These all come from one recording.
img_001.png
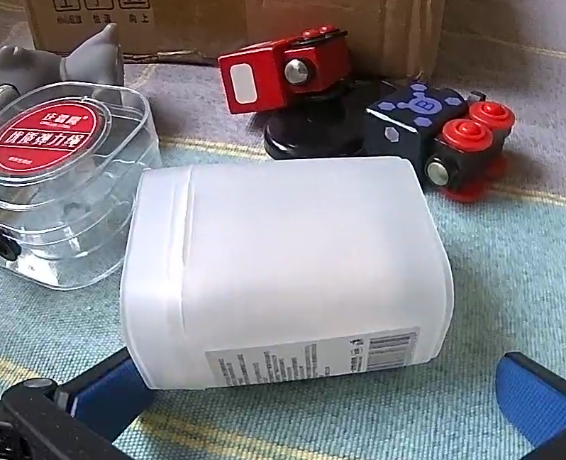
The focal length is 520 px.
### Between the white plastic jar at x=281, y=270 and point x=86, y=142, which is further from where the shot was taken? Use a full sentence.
Of point x=86, y=142 and the white plastic jar at x=281, y=270, the more distant from the viewpoint is point x=86, y=142.

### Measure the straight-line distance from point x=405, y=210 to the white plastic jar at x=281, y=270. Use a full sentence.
The white plastic jar at x=281, y=270 lies at a distance from point x=405, y=210 of about 3.4cm.

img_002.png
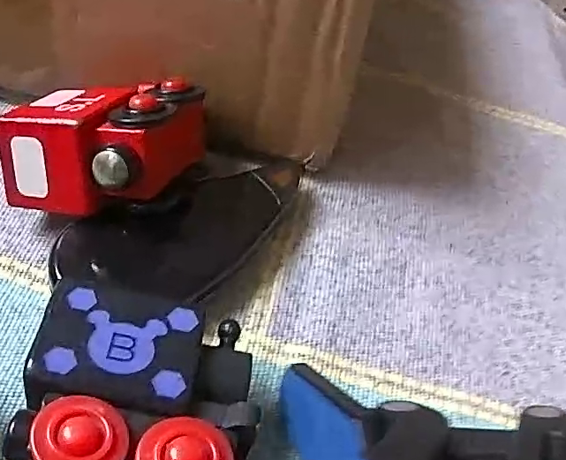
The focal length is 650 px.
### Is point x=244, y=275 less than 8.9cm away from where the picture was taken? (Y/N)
N

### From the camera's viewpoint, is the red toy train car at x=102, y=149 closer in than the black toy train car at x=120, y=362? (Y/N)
N

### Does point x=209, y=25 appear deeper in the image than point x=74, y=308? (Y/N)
Y

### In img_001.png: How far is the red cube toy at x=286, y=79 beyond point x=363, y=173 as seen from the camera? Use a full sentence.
Measured from the camera, the red cube toy at x=286, y=79 sits behind point x=363, y=173 by 8.6cm.

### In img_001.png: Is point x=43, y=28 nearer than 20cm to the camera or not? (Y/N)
N

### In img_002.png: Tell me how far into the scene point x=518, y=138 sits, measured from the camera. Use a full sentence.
Point x=518, y=138 appears at a camera distance of 27.5cm.

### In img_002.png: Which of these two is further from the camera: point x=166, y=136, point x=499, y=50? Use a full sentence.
Depth comparison of point x=166, y=136 and point x=499, y=50: the farther is point x=499, y=50.

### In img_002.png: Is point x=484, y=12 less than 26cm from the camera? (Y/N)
N

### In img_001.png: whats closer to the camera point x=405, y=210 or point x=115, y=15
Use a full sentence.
Depth-wise, of point x=405, y=210 and point x=115, y=15, the nearer is point x=405, y=210.

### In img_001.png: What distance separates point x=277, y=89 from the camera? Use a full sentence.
Point x=277, y=89 is at a depth of 22.1cm.

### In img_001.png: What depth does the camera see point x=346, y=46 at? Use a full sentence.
From where the picture was taken, point x=346, y=46 is about 24.0cm away.

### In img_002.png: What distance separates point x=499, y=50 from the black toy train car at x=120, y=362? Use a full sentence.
The vector from point x=499, y=50 to the black toy train car at x=120, y=362 has a length of 28.3cm.

